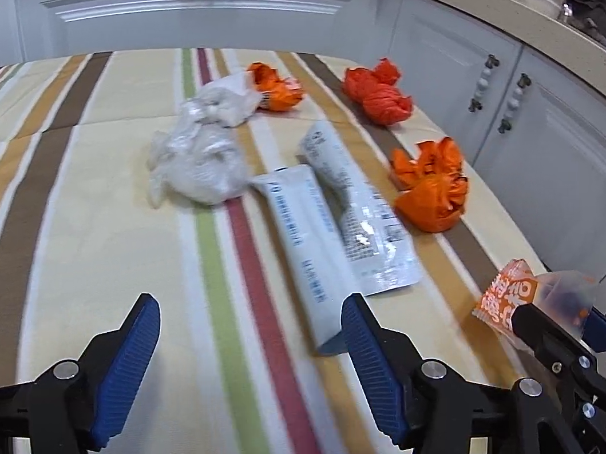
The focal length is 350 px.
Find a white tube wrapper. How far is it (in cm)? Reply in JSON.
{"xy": [306, 226], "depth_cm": 17.7}
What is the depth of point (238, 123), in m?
0.284
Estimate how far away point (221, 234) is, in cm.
19.9
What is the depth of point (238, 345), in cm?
15.1
